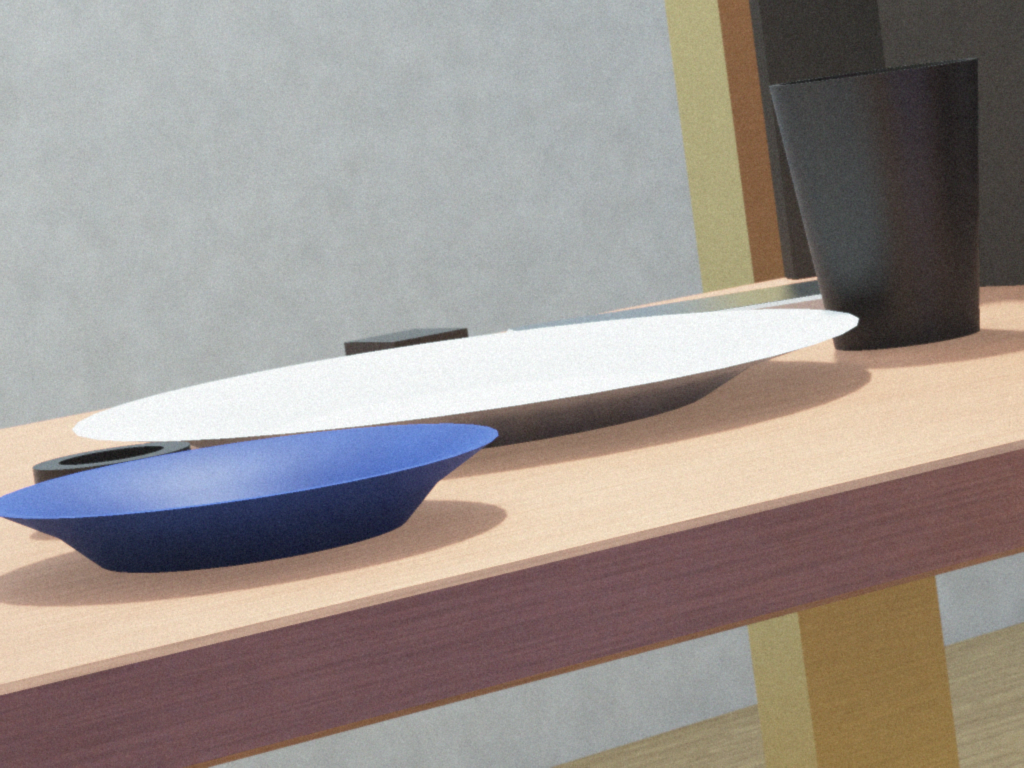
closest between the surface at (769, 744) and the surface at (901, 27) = surface at (901, 27)
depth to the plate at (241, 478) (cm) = 96.0
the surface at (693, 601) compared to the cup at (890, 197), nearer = surface at (693, 601)
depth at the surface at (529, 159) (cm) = 500.4
